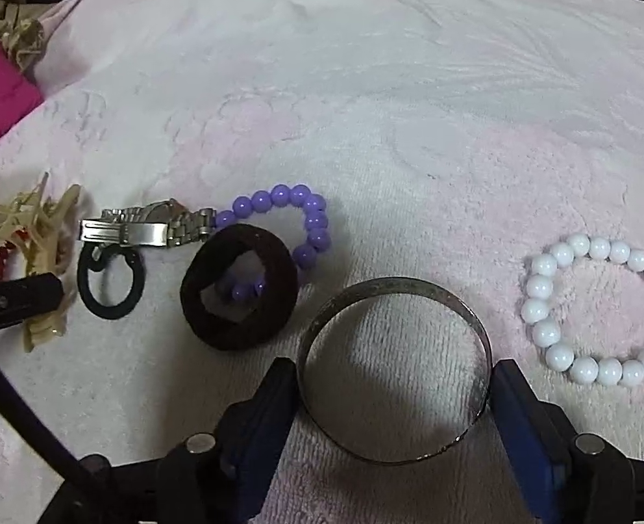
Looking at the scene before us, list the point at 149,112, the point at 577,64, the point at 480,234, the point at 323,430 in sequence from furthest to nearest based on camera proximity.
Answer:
the point at 149,112, the point at 577,64, the point at 480,234, the point at 323,430

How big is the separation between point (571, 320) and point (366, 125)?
0.433ft

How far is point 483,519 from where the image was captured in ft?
0.30

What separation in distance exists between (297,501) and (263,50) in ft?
1.00

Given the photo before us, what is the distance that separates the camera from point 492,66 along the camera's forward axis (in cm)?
21.6

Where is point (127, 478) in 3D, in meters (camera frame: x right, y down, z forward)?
(-0.046, 0.048, 0.073)

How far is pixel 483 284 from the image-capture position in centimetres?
13.5

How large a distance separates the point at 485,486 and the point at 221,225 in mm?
147

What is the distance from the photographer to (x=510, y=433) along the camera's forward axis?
87mm

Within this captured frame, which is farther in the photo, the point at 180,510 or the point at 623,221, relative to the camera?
the point at 623,221

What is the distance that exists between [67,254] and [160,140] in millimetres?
92

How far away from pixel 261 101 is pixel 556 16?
11.10 inches

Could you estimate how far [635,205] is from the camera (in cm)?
13.8

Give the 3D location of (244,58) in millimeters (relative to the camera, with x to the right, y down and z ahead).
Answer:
(-67, -160, 287)

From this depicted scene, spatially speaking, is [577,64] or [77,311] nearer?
[77,311]

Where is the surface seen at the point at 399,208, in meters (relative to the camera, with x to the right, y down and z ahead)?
(0.032, -0.022, 0.162)

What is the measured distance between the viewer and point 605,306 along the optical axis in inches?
4.69

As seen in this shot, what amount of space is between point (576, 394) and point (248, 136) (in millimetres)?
196

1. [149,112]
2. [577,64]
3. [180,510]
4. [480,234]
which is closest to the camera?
[180,510]

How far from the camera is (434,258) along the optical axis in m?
0.15

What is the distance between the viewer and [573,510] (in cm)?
5.4

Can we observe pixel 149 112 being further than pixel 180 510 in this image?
Yes

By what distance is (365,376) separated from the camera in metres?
0.13
